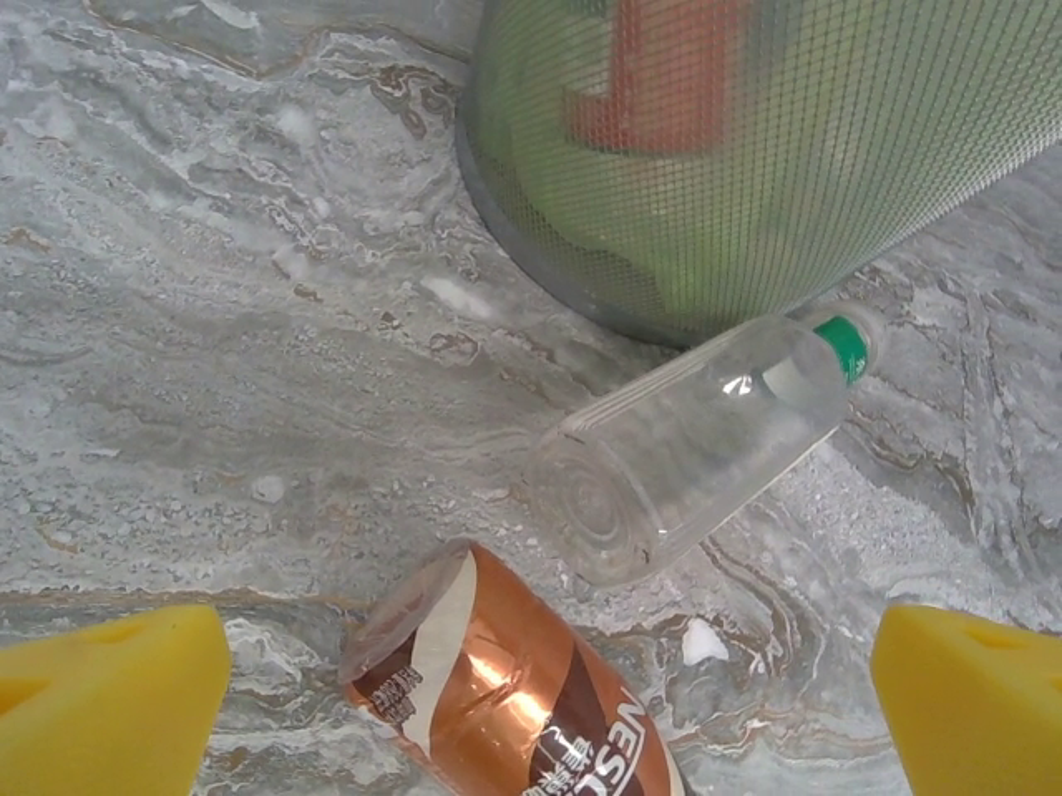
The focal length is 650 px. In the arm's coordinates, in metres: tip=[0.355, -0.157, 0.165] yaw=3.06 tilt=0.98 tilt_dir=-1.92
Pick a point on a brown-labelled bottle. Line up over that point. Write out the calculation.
Brown-labelled bottle: at (506, 689)
Spot straight below the gripper: (421, 685)
Gap right in the image ≈ 0.022 m
Gap up in the image ≈ 0.000 m
Image right, in the arm's axes = (cos(yaw), sin(yaw)) = (cos(3.06), sin(3.06)) = (-0.997, 0.082)
Image up, in the arm's axes = (-sin(yaw), cos(yaw)) = (-0.082, -0.997)
Move = gap right * image right + gap up * image up = 0.022 * (-0.997, 0.082) + 0.000 * (-0.082, -0.997) = (-0.022, 0.002) m
Goal = tip + move = (0.355, -0.157) + (-0.022, 0.002) = (0.333, -0.155) m
Distance to move = sqrt((-0.022)^2 + 0.002^2) = 0.022 m
Lined up already (within 0.02 m)? 0.022 >= 0.02, so no
